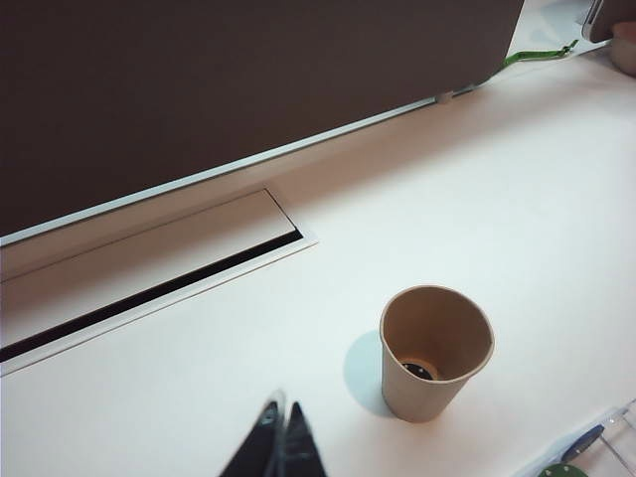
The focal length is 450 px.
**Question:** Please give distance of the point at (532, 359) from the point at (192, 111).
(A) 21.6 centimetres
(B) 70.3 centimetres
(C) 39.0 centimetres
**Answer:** (C) 39.0 centimetres

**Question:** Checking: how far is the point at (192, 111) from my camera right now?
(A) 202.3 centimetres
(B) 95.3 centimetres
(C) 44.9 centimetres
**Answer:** (C) 44.9 centimetres

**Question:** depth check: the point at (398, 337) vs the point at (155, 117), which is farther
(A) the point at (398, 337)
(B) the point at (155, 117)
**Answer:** (B) the point at (155, 117)

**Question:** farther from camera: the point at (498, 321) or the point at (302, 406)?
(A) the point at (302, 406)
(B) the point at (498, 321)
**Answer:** (B) the point at (498, 321)

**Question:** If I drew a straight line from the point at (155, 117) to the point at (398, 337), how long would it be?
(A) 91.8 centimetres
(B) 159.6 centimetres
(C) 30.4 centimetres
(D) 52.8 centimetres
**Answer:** (C) 30.4 centimetres

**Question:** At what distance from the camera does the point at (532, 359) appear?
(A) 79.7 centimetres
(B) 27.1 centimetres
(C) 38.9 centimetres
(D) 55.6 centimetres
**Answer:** (C) 38.9 centimetres

